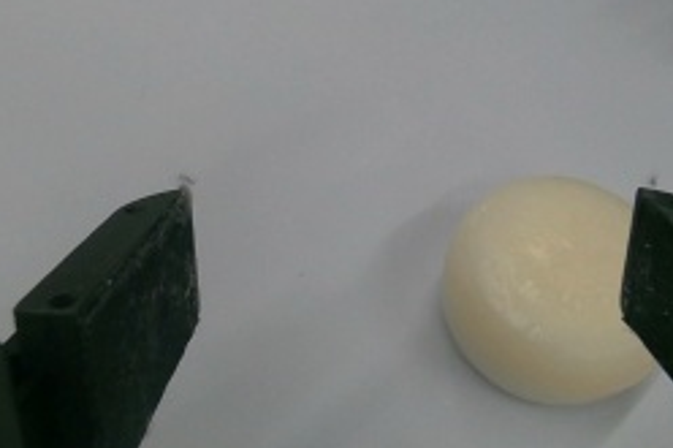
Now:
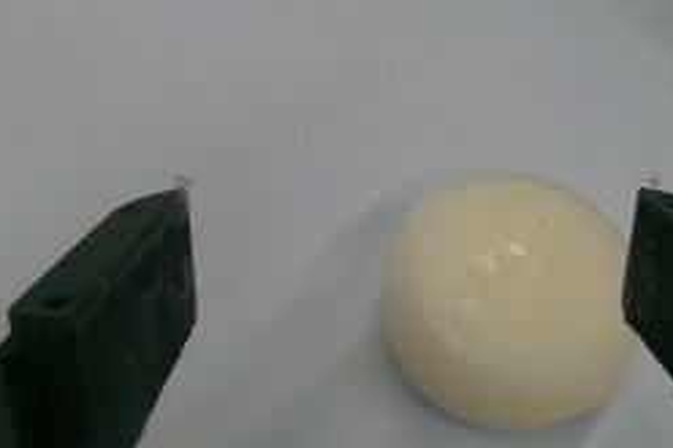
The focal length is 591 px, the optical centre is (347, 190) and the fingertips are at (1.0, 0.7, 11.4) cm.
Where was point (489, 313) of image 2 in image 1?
[546, 296]
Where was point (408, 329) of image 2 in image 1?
[472, 310]
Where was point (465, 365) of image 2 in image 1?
[526, 339]
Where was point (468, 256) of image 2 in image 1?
[524, 248]
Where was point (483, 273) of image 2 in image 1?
[539, 262]
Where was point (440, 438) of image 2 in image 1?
[495, 414]
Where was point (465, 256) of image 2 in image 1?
[522, 248]
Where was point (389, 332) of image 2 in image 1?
[450, 316]
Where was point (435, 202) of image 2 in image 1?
[493, 201]
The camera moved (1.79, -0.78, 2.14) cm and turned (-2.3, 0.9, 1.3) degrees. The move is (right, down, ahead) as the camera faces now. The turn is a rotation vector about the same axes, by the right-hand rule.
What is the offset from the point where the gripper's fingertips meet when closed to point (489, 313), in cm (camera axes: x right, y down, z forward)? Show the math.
Match in image 1: (546, 296)
Lens distortion: small
Corrected for the turn = (546, 296) rotated by (2.3, -0.9, -1.3) degrees = (537, 267)
Disparity in x = 537 - 489 = 48 px
Pixels from centre = 537 - 347 = 190 px
Depth = (focal length × move right - pixels from centre × move ahead) / disparity = (591 × 1.79 - 190 × 2.14) / 48 = (1057.89 - 406.6) / 48 = 651.29 / 48 = 13.6 cm
Right of the camera = (x - centre x) × depth / focal length = (489 - 347) × 13.6 / 591 = 3.3 cm
Down from the camera = (y - centre y) × depth / focal length = (313 - 190) × 13.6 / 591 = 2.8 cm
Offset = (right, down, depth) - fingertips = (3.3, 2.8, 13.6) - (1.0, 0.7, 11.4) = (2.3, 2.1, 2.2) cm
Between the fingers? no
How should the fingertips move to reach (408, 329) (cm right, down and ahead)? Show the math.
Match in image 1: (472, 310)
Lens distortion: small
Corrected for the turn = (472, 310) rotated by (2.3, -0.9, -1.3) degrees = (464, 282)
Disparity in x = 464 - 408 = 56 px
Pixels from centre = 464 - 347 = 117 px
Depth = (focal length × move right - pixels from centre × move ahead) / disparity = (591 × 1.79 - 117 × 2.14) / 56 = (1057.89 - 250.38) / 56 = 807.51 / 56 = 14.4 cm
Right of the camera = (x - centre x) × depth / focal length = (408 - 347) × 14.4 / 591 = 1.5 cm
Down from the camera = (y - centre y) × depth / focal length = (329 - 190) × 14.4 / 591 = 3.4 cm
Offset = (right, down, depth) - fingertips = (1.5, 3.4, 14.4) - (1.0, 0.7, 11.4) = (0.5, 2.7, 3.0) cm
Between the fingers? no
